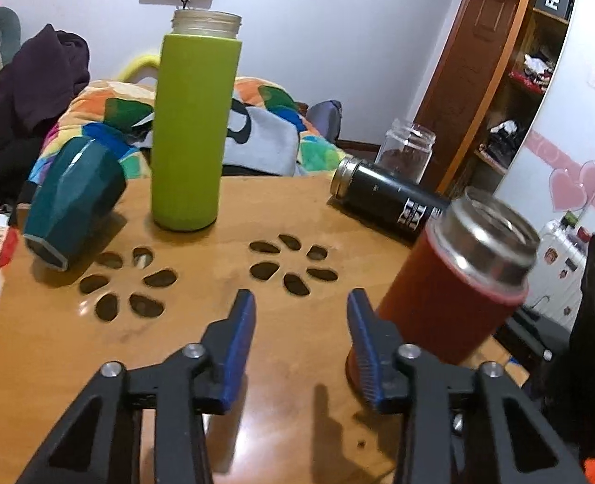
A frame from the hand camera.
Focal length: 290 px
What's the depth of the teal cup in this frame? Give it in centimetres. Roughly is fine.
From where the picture was taken, the teal cup is about 15 centimetres away.
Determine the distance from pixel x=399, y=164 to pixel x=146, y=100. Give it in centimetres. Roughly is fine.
In the real scene, pixel x=399, y=164 and pixel x=146, y=100 are separated by 72 centimetres, point to point.
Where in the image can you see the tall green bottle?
x=193, y=129
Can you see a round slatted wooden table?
No
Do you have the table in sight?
Yes
